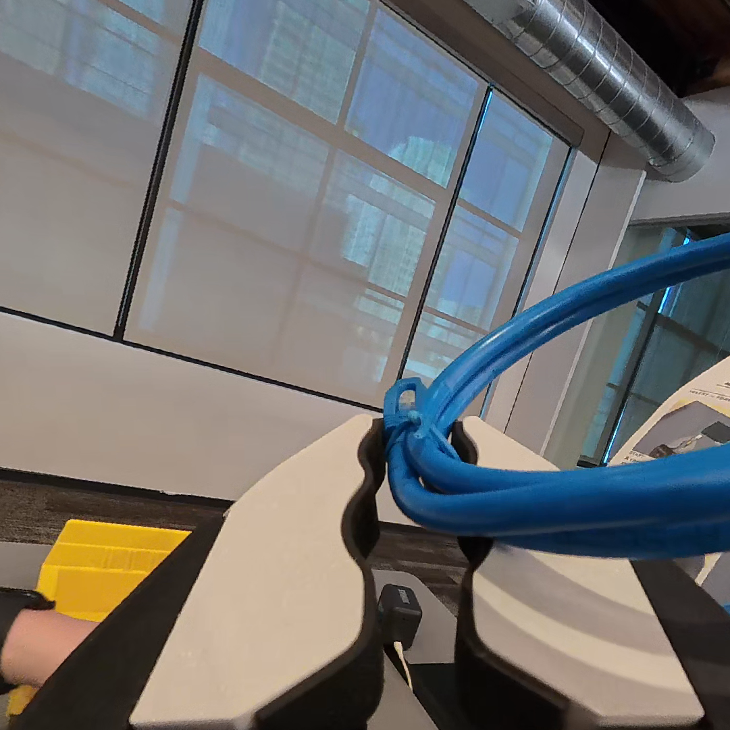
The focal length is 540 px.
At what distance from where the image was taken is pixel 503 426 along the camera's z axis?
3.808m

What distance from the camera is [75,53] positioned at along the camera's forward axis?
2697 millimetres

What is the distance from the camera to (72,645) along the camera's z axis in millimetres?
340

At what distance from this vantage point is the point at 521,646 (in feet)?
0.212

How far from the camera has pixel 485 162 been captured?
354.7 cm

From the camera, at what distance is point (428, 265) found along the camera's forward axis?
3.503 metres

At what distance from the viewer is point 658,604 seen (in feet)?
0.226
